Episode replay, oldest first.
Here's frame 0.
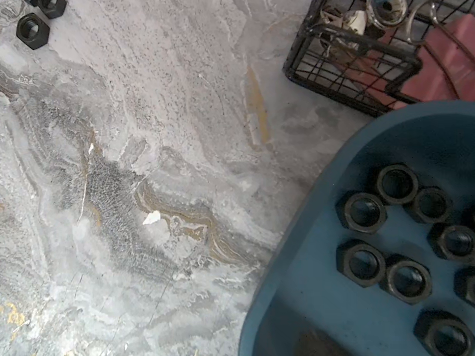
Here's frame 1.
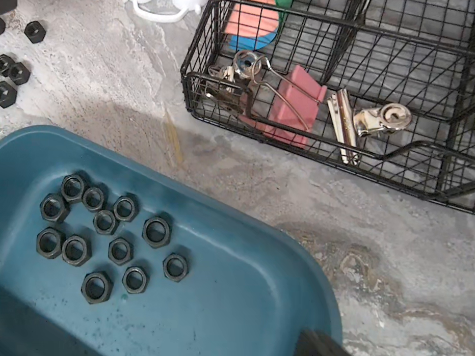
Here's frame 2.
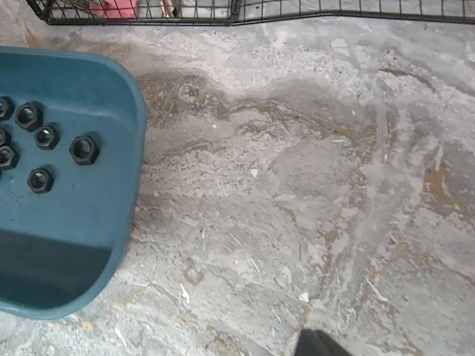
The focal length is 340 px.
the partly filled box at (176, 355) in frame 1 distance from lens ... 25 centimetres.
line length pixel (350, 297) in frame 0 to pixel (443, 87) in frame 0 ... 12 centimetres.
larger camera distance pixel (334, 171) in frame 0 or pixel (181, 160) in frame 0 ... Pixel (181, 160) in frame 0.
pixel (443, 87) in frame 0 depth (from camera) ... 22 centimetres.
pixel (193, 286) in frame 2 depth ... 26 centimetres.
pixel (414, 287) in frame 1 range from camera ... 28 centimetres.
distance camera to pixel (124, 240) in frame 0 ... 22 centimetres.
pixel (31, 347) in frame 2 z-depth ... 23 centimetres.
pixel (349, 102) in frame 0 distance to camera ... 23 centimetres.
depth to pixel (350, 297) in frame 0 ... 22 centimetres.
